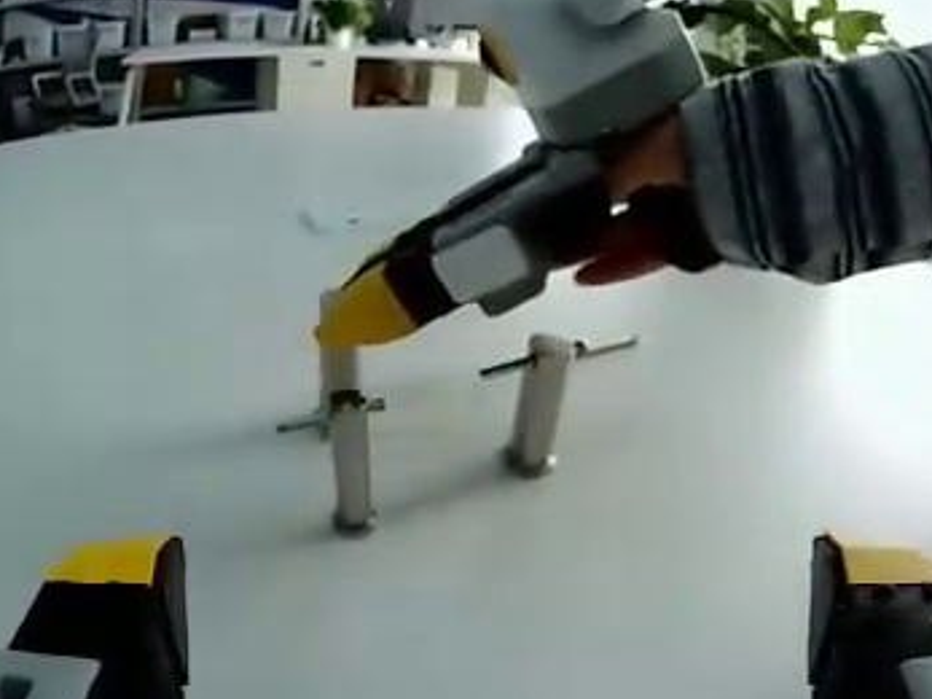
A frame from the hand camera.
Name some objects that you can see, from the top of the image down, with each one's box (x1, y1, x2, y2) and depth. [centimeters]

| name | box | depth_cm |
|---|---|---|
| white storage bin | [145, 8, 180, 46] | 388.9 |
| white storage bin | [223, 11, 261, 43] | 418.6 |
| white storage bin | [24, 24, 56, 62] | 340.5 |

